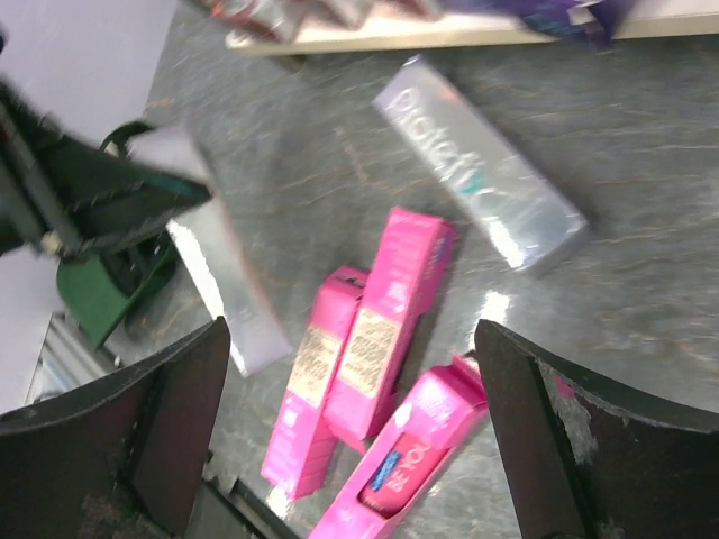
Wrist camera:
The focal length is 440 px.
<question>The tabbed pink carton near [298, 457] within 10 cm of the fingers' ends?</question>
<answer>no</answer>
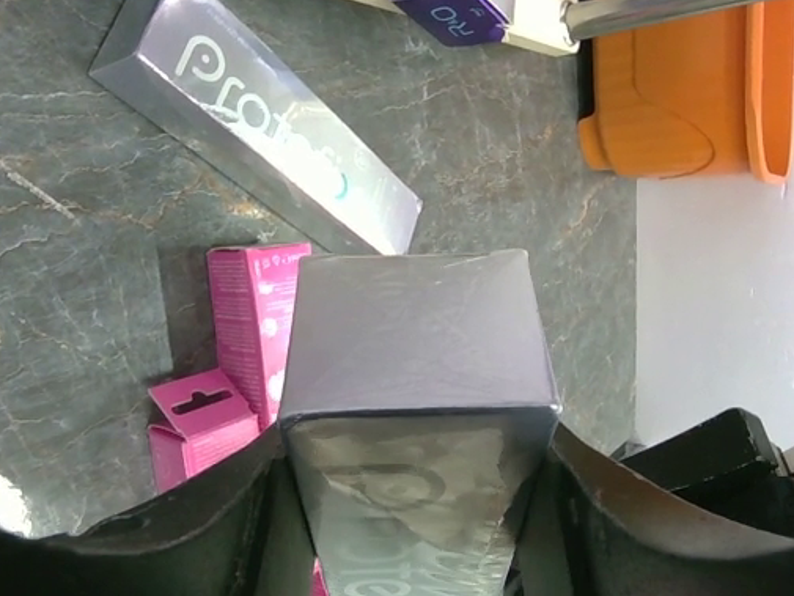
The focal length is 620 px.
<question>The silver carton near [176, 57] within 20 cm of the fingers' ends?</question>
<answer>yes</answer>
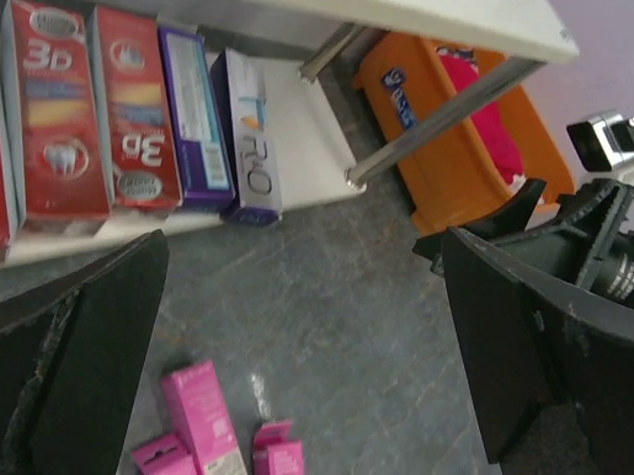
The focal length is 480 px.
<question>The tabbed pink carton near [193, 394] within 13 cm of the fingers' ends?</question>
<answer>no</answer>
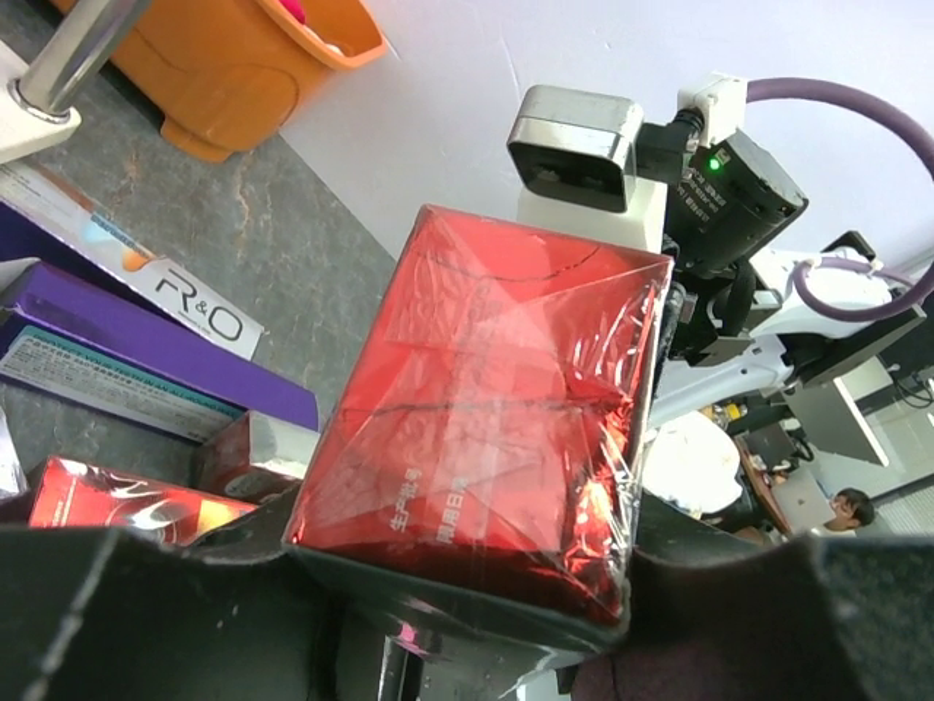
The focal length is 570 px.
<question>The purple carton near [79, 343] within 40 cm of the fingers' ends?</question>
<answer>yes</answer>
